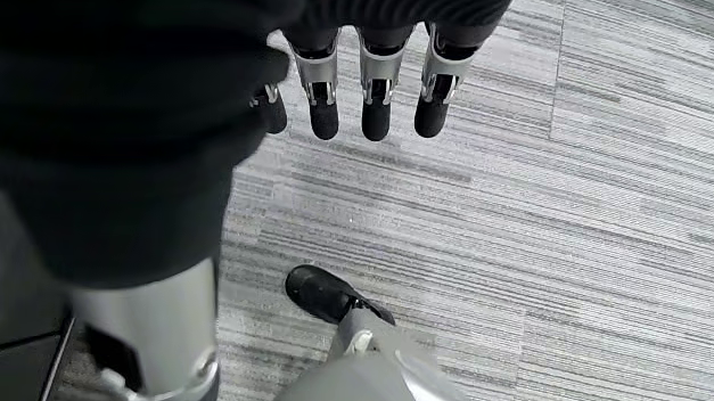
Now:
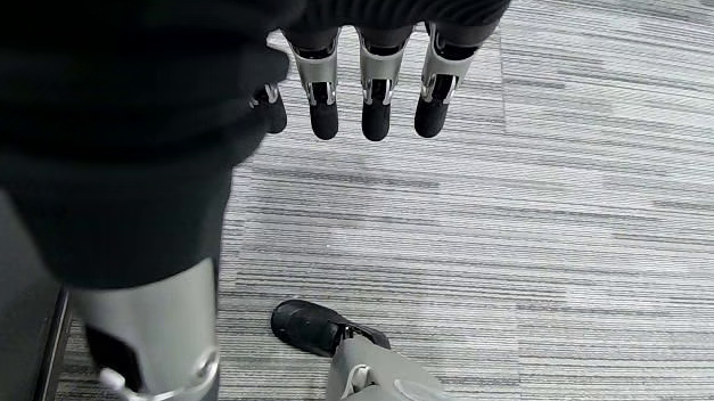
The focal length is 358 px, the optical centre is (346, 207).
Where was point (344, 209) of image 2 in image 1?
[372, 187]
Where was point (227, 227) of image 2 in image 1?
[257, 187]
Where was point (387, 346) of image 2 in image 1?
[392, 324]
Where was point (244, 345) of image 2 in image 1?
[257, 298]
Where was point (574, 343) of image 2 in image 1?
[578, 359]
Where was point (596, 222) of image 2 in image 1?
[625, 245]
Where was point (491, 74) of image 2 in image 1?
[545, 76]
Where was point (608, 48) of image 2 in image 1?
[673, 68]
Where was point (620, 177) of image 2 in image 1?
[659, 203]
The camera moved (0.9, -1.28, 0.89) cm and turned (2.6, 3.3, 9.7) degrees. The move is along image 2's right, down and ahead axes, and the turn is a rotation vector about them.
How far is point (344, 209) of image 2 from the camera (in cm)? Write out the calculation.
Match in image 1: (372, 187)
Lens distortion: small
Without the rotation = (372, 187) rotated by (-2.6, -3.3, -9.7) degrees = (349, 201)
Disparity in y = 201 − 209 = -8 px, too small to triangulate
Estimated depth ≈ 60.4 cm
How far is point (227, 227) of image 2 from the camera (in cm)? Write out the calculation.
Match in image 1: (257, 187)
Lens distortion: small
Without the rotation = (257, 187) rotated by (-2.6, -3.3, -9.7) degrees = (234, 220)
Disparity in x = 234 − 227 = 7 px, too small to triangulate
Estimated depth ≈ 58.0 cm
